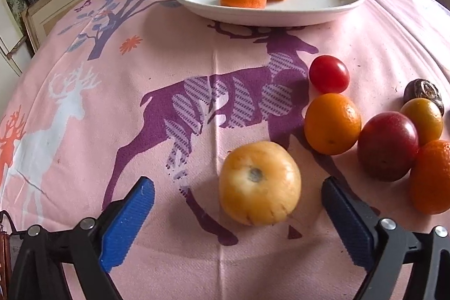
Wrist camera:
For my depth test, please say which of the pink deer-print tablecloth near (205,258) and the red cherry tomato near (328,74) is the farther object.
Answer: red cherry tomato
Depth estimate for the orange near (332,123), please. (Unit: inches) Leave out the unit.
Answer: 4.2
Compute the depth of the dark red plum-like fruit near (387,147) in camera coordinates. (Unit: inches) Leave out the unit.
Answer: 3.6
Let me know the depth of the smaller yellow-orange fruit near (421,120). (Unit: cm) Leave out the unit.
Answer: 9.8
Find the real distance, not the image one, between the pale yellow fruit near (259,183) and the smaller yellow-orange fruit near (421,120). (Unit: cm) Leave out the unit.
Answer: 11.0
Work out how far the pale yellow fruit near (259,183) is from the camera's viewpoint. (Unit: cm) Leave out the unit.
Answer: 9.2
